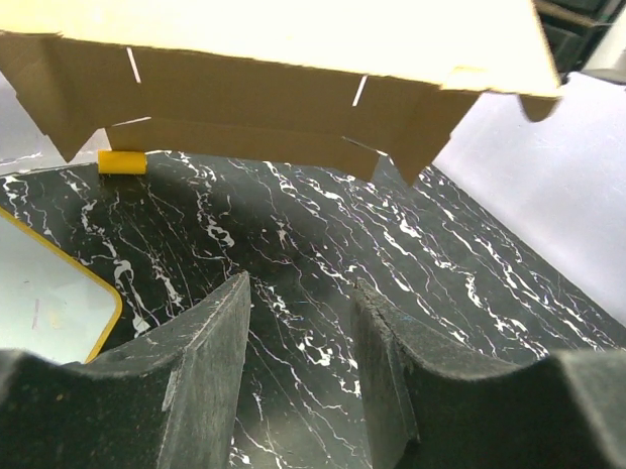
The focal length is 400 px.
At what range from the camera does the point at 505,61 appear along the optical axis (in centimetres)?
15.6

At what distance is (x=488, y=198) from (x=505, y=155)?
0.090 m

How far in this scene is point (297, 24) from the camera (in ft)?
0.474

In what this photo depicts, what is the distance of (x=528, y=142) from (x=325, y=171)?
40.0 cm

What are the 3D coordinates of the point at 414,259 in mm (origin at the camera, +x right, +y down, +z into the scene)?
(157, 39, 617)

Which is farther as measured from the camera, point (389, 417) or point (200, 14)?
point (200, 14)

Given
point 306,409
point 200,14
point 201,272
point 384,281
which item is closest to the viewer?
point 200,14

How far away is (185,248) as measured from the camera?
47.9 cm

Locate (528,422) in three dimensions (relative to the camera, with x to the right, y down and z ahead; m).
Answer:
(0.021, 0.018, 0.038)

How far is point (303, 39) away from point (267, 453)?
1.130 ft

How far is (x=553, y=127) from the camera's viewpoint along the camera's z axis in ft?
2.386

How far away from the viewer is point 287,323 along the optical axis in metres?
0.458

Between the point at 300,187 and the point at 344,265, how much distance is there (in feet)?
0.537

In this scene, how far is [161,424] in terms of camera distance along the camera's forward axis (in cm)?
5.9

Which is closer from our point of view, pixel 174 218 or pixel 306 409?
pixel 306 409

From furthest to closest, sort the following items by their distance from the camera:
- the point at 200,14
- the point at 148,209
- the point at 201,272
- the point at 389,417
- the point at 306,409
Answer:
the point at 148,209, the point at 201,272, the point at 306,409, the point at 200,14, the point at 389,417

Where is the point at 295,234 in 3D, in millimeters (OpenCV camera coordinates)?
(-25, 0, 563)

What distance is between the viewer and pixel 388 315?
10.5 cm

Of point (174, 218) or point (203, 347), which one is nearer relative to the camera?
point (203, 347)

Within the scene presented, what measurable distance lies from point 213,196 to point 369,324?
48.8 cm

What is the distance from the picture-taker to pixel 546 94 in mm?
155

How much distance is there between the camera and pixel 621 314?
0.714 meters

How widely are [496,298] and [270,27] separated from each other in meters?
0.595
